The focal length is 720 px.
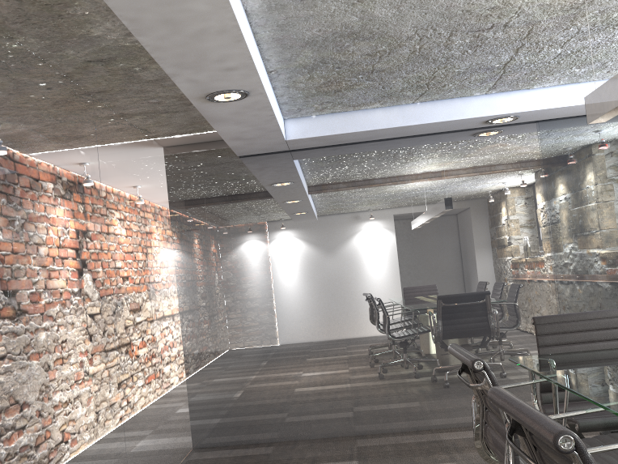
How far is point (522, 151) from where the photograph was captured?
4996 mm

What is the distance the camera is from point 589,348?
10.7 feet

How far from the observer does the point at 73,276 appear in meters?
3.07

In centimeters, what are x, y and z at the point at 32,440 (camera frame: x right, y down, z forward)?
(-99, 74, 249)

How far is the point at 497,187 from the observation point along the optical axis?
16.4 feet

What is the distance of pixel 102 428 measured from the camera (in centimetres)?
321

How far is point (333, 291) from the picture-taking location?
500 cm

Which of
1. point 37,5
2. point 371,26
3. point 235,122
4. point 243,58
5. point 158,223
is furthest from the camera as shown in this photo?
point 158,223

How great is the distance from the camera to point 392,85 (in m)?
4.13

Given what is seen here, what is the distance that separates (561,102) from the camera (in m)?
4.60

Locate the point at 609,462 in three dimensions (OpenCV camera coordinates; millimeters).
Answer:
(930, 715, 2256)

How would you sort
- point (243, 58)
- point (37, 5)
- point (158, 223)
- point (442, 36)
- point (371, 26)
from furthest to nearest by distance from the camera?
1. point (158, 223)
2. point (442, 36)
3. point (371, 26)
4. point (243, 58)
5. point (37, 5)

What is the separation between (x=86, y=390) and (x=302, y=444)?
2.08 m

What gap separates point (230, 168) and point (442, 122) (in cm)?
148

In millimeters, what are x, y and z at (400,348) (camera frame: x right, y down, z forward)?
(624, 803, 4956)

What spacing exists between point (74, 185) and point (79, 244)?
275 millimetres

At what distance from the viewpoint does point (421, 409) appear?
194 inches

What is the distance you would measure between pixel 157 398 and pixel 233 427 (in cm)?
94

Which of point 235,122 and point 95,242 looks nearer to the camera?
point 95,242

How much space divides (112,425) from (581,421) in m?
2.07

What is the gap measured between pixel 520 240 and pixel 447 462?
5.49ft

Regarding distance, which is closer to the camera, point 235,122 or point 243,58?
point 243,58

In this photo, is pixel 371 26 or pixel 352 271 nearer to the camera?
pixel 371 26
